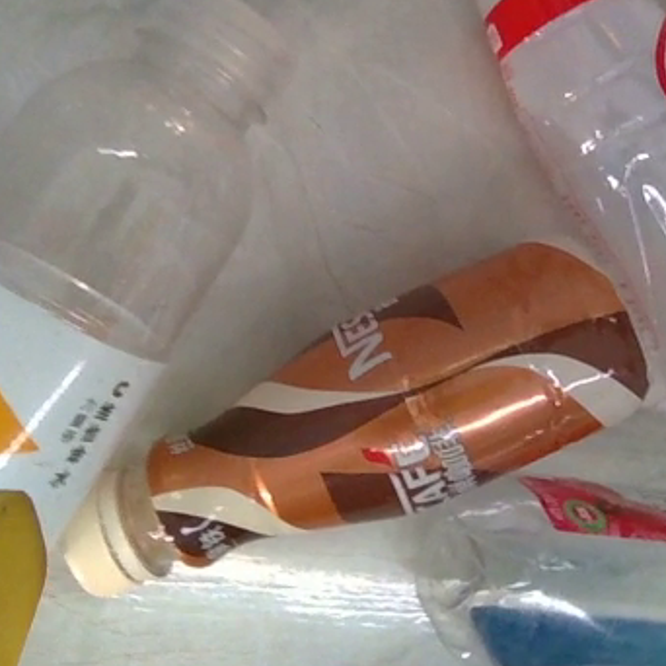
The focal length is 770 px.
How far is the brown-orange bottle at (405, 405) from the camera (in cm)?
20.3
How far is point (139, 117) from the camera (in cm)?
22.8
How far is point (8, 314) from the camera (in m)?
0.162
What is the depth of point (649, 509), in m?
0.250
